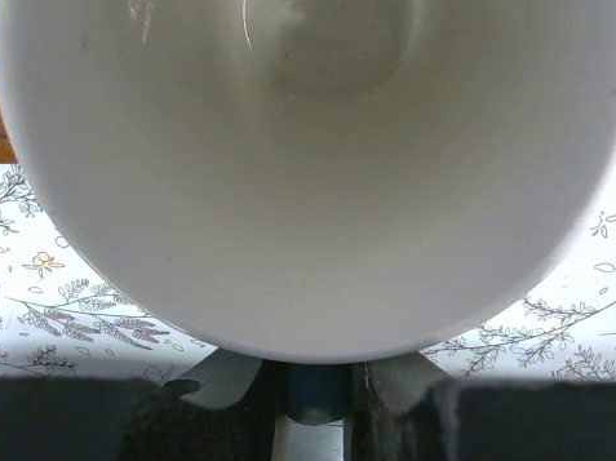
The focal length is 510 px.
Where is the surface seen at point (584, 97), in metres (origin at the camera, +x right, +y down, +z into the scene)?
(0.043, -0.021, 0.078)

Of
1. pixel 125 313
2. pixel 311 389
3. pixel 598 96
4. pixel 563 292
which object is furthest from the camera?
pixel 125 313

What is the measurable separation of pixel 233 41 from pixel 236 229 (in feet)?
0.229

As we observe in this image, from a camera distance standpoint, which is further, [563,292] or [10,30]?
[563,292]

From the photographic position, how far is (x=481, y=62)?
4.21 inches

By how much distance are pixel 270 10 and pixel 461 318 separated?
4.39 inches

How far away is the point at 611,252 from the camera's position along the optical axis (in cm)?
20.8

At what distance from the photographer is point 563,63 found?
0.266ft

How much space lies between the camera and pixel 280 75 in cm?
15.6

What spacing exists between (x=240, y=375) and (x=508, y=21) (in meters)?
0.082

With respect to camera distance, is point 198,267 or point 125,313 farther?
point 125,313

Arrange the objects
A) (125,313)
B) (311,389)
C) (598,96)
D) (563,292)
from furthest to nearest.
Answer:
(125,313) → (563,292) → (311,389) → (598,96)

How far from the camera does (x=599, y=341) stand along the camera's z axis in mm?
225

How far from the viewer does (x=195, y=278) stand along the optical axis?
85 millimetres

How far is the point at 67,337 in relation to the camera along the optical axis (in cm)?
24.5

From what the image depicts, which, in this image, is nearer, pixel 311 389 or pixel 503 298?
pixel 503 298

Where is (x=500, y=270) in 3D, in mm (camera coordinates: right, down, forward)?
(31, 6, 80)

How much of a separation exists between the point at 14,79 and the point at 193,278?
0.136 feet

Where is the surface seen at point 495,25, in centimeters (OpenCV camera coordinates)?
(3.8, -4.2, 10.1)

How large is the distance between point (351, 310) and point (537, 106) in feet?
0.157

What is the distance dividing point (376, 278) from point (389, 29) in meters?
0.092

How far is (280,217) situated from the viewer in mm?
100

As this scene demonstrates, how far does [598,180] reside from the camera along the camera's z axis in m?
0.076
